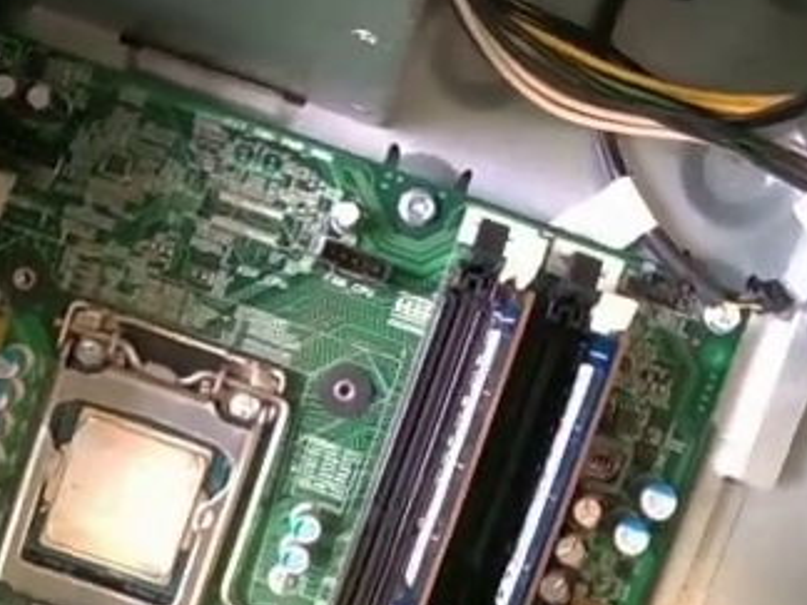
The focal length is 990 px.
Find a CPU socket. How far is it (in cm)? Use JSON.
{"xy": [160, 439], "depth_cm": 21.6}
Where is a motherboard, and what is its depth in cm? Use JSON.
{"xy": [93, 389], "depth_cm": 21.5}
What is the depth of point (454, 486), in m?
0.200
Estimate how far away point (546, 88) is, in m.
0.210
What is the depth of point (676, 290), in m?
0.217
